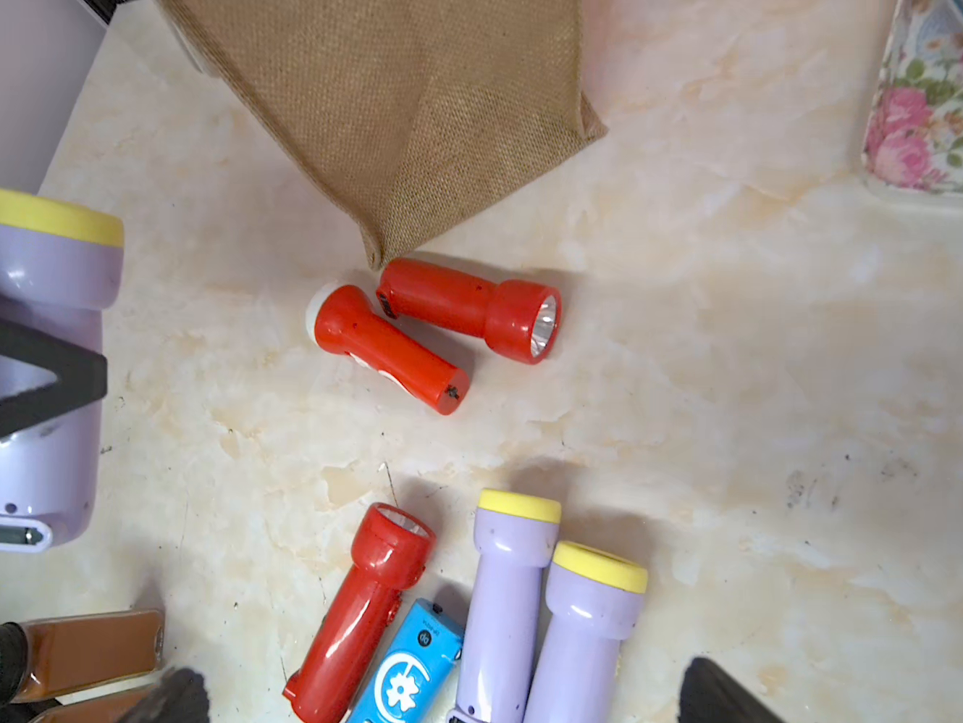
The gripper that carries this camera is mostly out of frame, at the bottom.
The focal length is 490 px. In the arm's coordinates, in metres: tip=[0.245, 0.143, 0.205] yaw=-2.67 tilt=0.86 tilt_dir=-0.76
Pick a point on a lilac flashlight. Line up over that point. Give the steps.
Lilac flashlight: at (515, 521)
Where the gripper would land: (566, 637)
Error right in the image ≈ -0.020 m
Error up in the image ≈ 0.052 m
Image right, in the arm's axes = (cos(yaw), sin(yaw)) = (cos(-2.67), sin(-2.67)) = (-0.891, -0.454)
Image up, in the arm's axes = (-sin(yaw), cos(yaw)) = (0.454, -0.891)
Move = error right × image right + error up × image up = -0.020 × (-0.891, -0.454) + 0.052 × (0.454, -0.891) = (0.041, -0.037) m
Target = tip + move = (0.245, 0.143) + (0.041, -0.037) = (0.286, 0.106) m
Distance to move = √(0.041² + (-0.037)²) = 0.055 m
Lined up to begin with (within 0.02 m)? 0.055 ≥ 0.02, so no
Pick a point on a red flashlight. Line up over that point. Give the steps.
Red flashlight: at (395, 543)
Where the gripper would land: (566, 637)
Error right in the image ≈ -0.089 m
Error up in the image ≈ 0.043 m
Image right, in the arm's axes = (cos(yaw), sin(yaw)) = (cos(-2.67), sin(-2.67)) = (-0.891, -0.454)
Image up, in the arm's axes = (-sin(yaw), cos(yaw)) = (0.454, -0.891)
Move = error right × image right + error up × image up = -0.089 × (-0.891, -0.454) + 0.043 × (0.454, -0.891) = (0.099, 0.002) m
Target = tip + move = (0.245, 0.143) + (0.099, 0.002) = (0.344, 0.145) m
Distance to move = √(0.099² + 0.002²) = 0.099 m
Lined up to begin with (within 0.02 m)? 0.099 ≥ 0.02, so no
